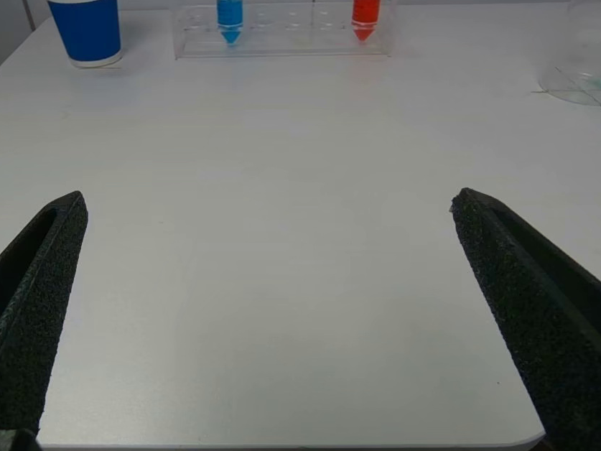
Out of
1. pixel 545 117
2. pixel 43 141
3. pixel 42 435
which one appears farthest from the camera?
pixel 545 117

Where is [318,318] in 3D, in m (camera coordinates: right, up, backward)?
(0.009, -0.052, -0.264)

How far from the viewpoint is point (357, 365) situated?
245 mm

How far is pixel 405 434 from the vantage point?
0.722 ft

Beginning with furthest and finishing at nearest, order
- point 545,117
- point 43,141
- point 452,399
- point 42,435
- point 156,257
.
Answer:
point 545,117 → point 43,141 → point 156,257 → point 452,399 → point 42,435

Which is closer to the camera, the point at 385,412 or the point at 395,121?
the point at 385,412

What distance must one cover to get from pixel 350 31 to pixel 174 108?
23.3 cm

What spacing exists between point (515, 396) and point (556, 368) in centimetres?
17.1

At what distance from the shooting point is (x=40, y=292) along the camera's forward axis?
0.277 ft

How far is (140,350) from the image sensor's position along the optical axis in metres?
0.24

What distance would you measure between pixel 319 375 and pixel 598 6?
44.0 cm

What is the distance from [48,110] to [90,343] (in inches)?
11.12

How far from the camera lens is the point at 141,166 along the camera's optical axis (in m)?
0.36

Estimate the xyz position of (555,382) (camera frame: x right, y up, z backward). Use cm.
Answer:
(4.5, -2.8, -8.8)

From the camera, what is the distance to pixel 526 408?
0.23 metres

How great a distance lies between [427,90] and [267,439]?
37.6 centimetres

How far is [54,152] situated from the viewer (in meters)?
0.37

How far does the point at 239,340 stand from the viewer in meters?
0.25

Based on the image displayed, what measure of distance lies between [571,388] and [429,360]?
0.564 feet

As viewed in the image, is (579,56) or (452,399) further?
(579,56)

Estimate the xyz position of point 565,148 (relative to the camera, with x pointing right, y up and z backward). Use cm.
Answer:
(21.3, 6.3, -40.4)

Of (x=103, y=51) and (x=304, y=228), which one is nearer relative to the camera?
(x=304, y=228)

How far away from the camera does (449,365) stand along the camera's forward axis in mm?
249
